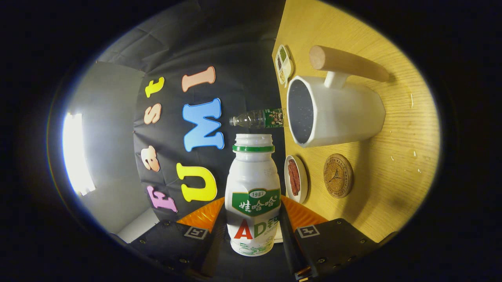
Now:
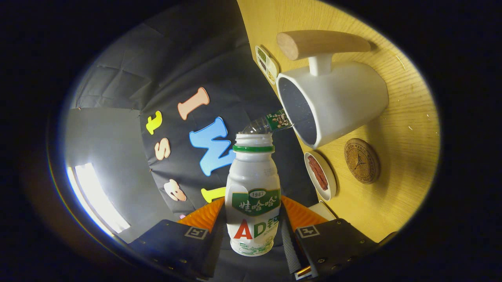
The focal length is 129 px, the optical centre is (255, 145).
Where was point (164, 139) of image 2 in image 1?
[158, 105]
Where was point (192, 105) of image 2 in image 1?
[197, 81]
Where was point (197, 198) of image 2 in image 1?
[170, 171]
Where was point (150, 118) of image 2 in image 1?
[152, 82]
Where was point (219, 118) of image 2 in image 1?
[217, 99]
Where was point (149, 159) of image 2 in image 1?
[135, 121]
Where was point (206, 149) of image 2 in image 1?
[195, 124]
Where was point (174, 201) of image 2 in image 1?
[146, 169]
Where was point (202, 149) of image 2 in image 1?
[191, 124]
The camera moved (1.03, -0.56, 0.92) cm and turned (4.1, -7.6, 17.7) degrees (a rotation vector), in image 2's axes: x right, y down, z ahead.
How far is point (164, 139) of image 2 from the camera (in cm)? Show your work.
Same point in image 1: (158, 105)
Lens distortion: too large to triangulate
Depth by eye ≈ 79.5 cm
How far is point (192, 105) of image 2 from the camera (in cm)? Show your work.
Same point in image 1: (197, 81)
Lens distortion: too large to triangulate
Depth by eye ≈ 74.4 cm
